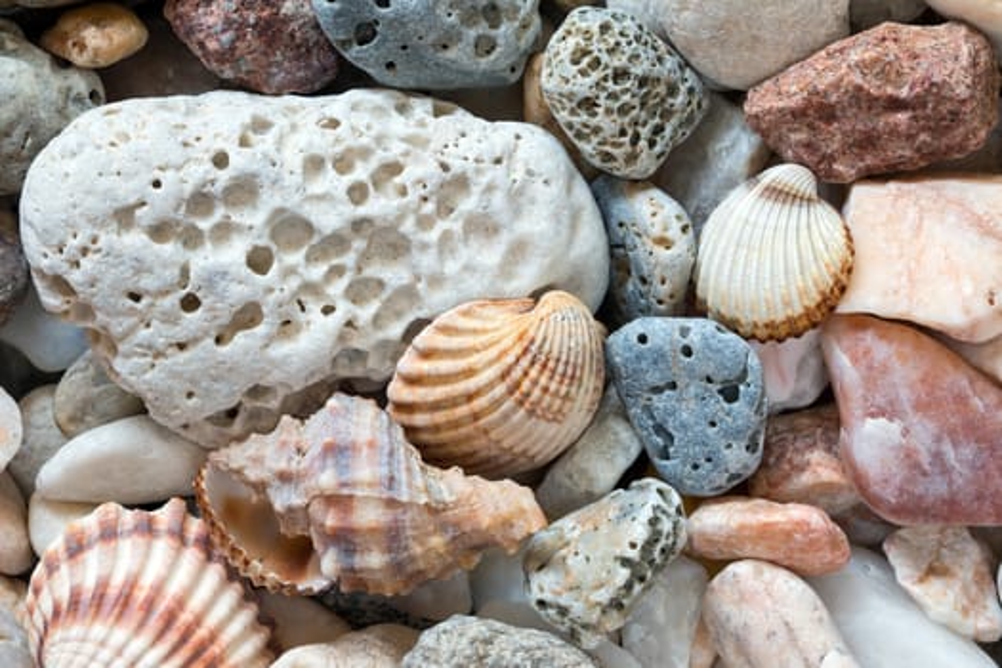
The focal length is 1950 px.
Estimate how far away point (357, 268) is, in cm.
28.2
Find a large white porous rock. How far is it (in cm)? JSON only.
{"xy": [291, 239], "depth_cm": 28.1}
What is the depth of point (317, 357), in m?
0.28
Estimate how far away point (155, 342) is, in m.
0.28
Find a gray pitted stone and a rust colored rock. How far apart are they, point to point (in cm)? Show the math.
Gray pitted stone: at (691, 399), depth ≈ 28.2 cm
Rust colored rock: at (880, 102), depth ≈ 27.6 cm
Difference across the image ≈ 5.0 cm
Depth difference = 28.2 − 27.6 = 0.6 cm
Total distance = √(difference across the image² + depth difference²) = √(5.0² + 0.6²) = 5.0 cm
